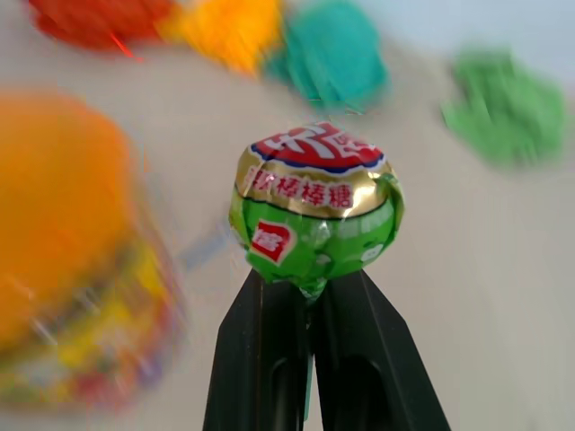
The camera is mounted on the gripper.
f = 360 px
Relative to the camera, pixel [481, 83] sits at a depth of 54 centimetres.
In this image, the depth of pixel [366, 259] is roughly 6 centimetres.
Measured from the camera, the closer of pixel [309, 161] and pixel [510, 134] is pixel [309, 161].
As far as I can tell, the small round green-wrapped lollipop @ [314, 211] is 6 centimetres from the camera.
In camera coordinates, pixel [362, 159] has a depth of 6 centimetres.
Taking depth into account, pixel [309, 161] and pixel [366, 259] are 2 centimetres apart.
The direct distance between pixel [362, 159] and pixel [256, 161] works out to 2 centimetres.
